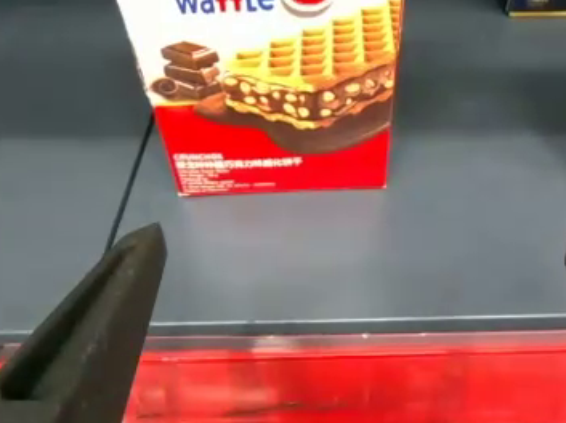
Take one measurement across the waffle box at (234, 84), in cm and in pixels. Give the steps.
Actual size ≈ 9.8 cm
Opposite edges: (143, 84), (395, 84)
Size in the image = 395 − 143 = 252 px
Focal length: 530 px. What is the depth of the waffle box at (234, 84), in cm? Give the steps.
Depth = focal length × actual size ÷ size in the image = 530 × 9.8 ÷ 252 = 20.6 cm
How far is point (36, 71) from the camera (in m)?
0.318
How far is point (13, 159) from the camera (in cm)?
26.8
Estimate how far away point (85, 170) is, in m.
0.262
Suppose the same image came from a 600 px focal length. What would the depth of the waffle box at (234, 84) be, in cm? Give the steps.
Depth = focal length × actual size ÷ size in the image = 600 × 9.8 ÷ 252 = 23.3 cm
